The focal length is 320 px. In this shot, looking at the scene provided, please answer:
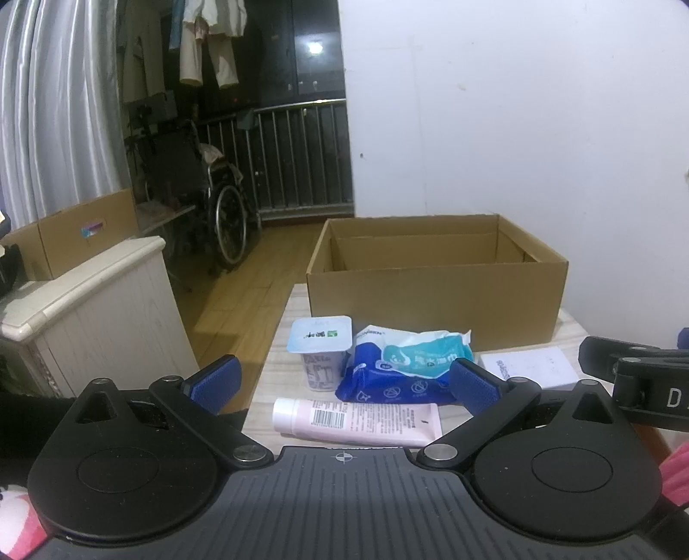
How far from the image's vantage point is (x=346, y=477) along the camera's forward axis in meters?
0.058

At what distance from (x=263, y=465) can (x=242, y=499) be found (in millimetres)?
11

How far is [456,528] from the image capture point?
44 mm

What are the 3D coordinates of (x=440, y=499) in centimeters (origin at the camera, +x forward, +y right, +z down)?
(5.1, 1.6, 3.7)

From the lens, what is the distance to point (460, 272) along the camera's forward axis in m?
0.320

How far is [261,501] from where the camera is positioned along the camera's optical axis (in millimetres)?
50

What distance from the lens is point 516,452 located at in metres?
0.060

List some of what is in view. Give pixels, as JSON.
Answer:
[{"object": "white yogurt cup", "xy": [321, 351]}, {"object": "open cardboard box", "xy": [435, 297]}, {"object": "pink tube", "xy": [358, 420]}, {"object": "wheelchair", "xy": [215, 207]}, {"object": "cream cabinet", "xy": [91, 315]}, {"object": "small pale wooden table", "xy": [280, 345]}]

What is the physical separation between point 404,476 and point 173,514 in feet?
0.148

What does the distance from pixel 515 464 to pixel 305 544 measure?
1.77 inches

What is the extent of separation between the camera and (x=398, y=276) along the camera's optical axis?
1.091 feet

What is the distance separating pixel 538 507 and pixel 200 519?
0.060 meters

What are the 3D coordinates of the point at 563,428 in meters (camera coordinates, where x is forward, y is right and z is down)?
(0.066, 0.052, 0.032)

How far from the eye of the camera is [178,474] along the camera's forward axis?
52 mm

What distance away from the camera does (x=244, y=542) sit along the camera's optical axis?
4.0cm
